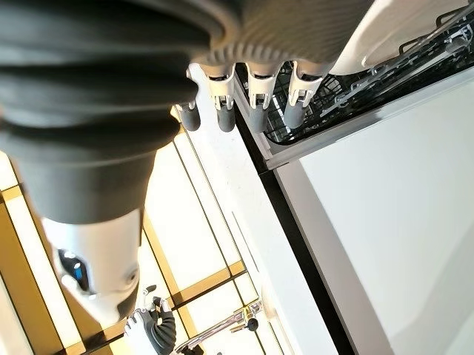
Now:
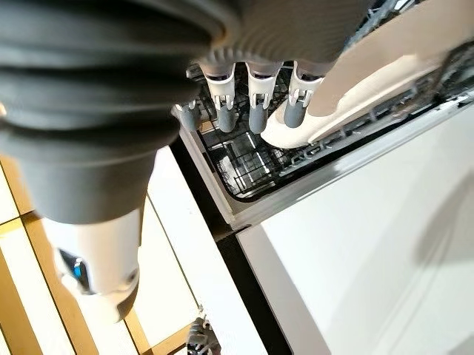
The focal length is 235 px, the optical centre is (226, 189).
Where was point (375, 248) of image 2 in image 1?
[412, 192]
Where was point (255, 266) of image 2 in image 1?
[291, 198]
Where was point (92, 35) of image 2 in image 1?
on the gripper
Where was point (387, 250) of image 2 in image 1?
[424, 195]
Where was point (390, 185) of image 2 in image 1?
[435, 131]
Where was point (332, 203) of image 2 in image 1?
[372, 145]
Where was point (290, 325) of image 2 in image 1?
[321, 252]
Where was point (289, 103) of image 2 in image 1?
on the gripper
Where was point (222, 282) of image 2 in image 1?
[262, 205]
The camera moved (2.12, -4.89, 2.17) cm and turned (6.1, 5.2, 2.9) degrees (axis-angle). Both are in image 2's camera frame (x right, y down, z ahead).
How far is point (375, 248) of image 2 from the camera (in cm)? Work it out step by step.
Match in image 1: (412, 192)
Lens distortion: small
Corrected for the turn = (412, 192) rotated by (-6.1, -5.2, -2.9) degrees = (381, 208)
Shift in y = 208 - 248 = -40 px
Pixels from centre = 208 - 189 = 19 px
Depth = (focal length * move down - pixels from centre * move ahead) / shift = (235 * (-4.89) - 19 * 2.17) / (-40) = (-1149.15 - 41.23) / (-40) = -1190.38 / (-40) = 29.8 cm
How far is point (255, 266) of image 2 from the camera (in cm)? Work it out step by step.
Match in image 1: (291, 198)
Lens distortion: small
Corrected for the turn = (291, 198) rotated by (-6.1, -5.2, -2.9) degrees = (270, 220)
Shift in y = 220 - 266 = -46 px
Pixels from centre = 220 - 189 = 31 px
Depth = (focal length * move down - pixels from centre * move ahead) / shift = (235 * (-4.89) - 31 * 2.17) / (-46) = (-1149.15 - 67.27) / (-46) = -1216.42 / (-46) = 26.4 cm
